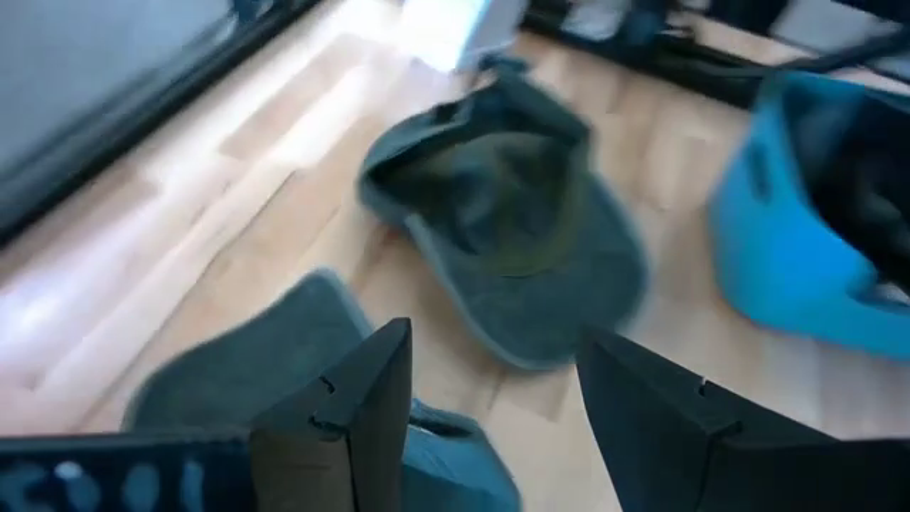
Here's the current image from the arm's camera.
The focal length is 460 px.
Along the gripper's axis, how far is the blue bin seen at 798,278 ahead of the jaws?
8.8 inches.
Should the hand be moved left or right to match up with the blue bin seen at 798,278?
Right.
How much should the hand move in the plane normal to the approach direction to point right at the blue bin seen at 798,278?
Right 9.6 inches; down 2.9 inches.
